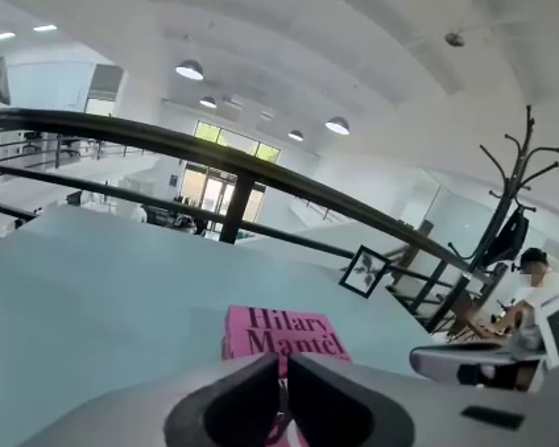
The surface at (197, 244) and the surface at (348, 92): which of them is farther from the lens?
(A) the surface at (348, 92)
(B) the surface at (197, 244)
(A) the surface at (348, 92)
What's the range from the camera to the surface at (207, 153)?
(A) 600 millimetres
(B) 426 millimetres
(A) 600 millimetres
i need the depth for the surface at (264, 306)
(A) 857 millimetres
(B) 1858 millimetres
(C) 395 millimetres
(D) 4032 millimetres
(C) 395 millimetres
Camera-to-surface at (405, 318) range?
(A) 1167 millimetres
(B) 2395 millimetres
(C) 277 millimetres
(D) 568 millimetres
(D) 568 millimetres
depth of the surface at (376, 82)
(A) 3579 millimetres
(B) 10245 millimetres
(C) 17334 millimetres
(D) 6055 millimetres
(A) 3579 millimetres
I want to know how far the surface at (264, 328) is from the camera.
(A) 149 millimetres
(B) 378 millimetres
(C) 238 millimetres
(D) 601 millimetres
(C) 238 millimetres
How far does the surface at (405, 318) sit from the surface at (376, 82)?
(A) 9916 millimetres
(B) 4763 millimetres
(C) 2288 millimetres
(B) 4763 millimetres
